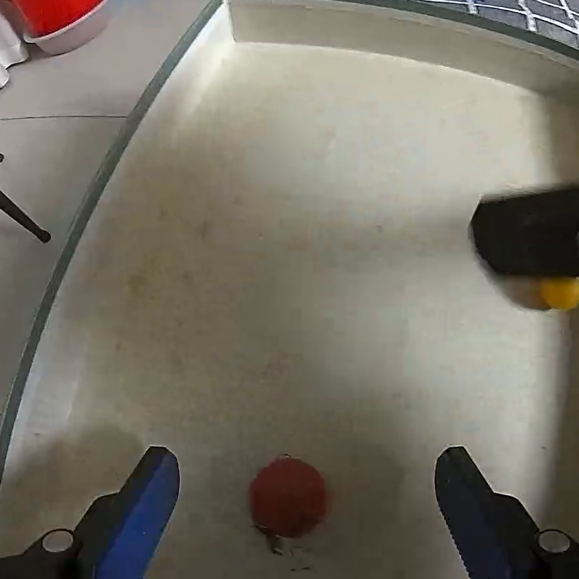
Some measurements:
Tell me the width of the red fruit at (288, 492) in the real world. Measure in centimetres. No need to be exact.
approximately 2 cm
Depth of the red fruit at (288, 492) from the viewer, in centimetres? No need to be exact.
approximately 11 cm
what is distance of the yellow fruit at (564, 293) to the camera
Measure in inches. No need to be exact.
approximately 5 in
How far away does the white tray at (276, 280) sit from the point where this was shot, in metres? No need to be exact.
approximately 0.15 m
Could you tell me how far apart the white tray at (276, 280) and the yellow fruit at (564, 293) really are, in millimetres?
approximately 102 mm
